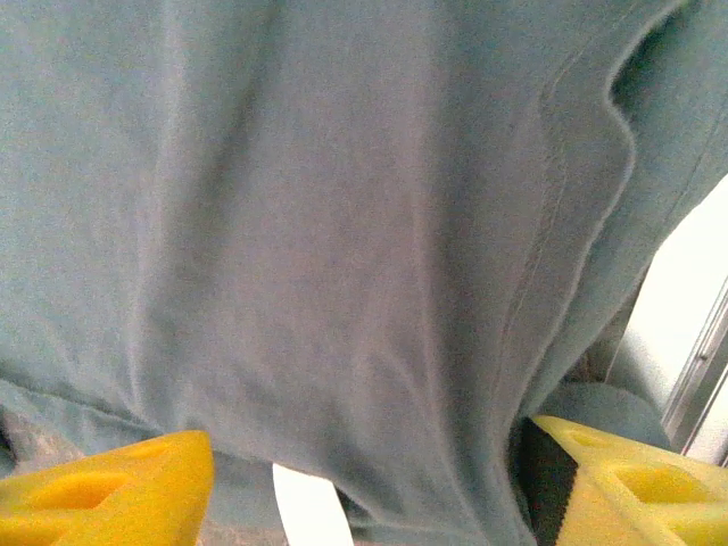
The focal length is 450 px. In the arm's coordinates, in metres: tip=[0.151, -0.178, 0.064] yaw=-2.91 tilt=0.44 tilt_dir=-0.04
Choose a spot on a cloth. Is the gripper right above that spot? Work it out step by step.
Cloth: at (327, 233)
Going straight down, the gripper lands at: (435, 335)
Gap right in the picture ≈ -0.040 m
Gap up in the picture ≈ 0.028 m
Picture right, in the arm's axes = (cos(yaw), sin(yaw)) = (cos(-2.91), sin(-2.91)) = (-0.973, -0.230)
Picture up, in the arm's axes = (-sin(yaw), cos(yaw)) = (0.230, -0.973)
Move = gap right × picture right + gap up × picture up = -0.040 × (-0.973, -0.230) + 0.028 × (0.230, -0.973) = (0.045, -0.018) m
New position = tip + move = (0.151, -0.178) + (0.045, -0.018) = (0.196, -0.196) m
Distance to move = √(0.045² + (-0.018)²) = 0.048 m
Lined up (within 0.02 m)? 0.048 ≥ 0.02, so no
